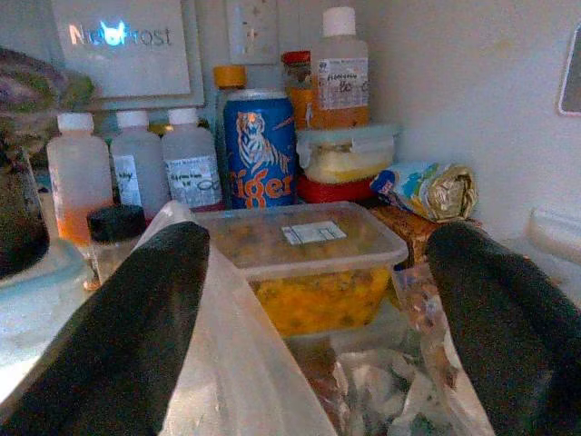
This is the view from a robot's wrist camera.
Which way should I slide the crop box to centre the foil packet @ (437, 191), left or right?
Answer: Right
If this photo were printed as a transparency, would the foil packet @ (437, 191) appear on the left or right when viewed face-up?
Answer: Right
